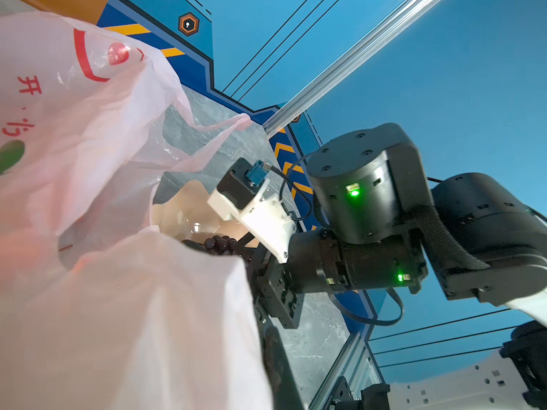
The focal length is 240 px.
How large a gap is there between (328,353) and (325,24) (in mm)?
784

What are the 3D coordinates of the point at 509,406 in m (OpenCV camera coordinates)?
(0.278, 0.222, 0.293)

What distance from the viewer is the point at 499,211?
0.175m

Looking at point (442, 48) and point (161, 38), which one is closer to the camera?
point (161, 38)

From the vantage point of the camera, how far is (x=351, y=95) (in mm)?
791

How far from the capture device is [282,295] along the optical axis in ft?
0.715

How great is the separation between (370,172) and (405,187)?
31 millimetres

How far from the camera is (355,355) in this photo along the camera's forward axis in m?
0.674

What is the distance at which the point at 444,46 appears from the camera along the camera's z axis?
0.668 m

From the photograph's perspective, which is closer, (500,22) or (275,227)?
(275,227)

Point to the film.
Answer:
[81, 290]

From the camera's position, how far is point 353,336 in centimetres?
71.4

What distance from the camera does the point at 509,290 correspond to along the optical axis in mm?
163

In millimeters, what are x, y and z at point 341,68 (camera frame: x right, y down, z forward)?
(218, -410, 776)

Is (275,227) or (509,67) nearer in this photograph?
(275,227)

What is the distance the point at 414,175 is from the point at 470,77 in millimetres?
703

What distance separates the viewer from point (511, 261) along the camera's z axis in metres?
0.154

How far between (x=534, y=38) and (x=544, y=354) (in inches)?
26.49
